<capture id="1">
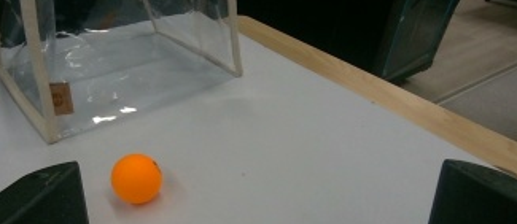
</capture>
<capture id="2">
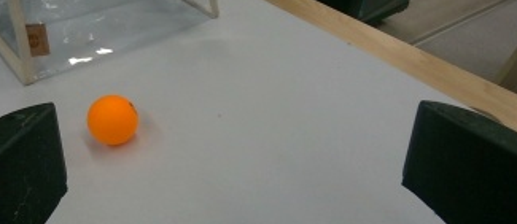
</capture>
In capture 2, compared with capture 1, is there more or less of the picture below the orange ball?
more
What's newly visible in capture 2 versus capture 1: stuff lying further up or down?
down
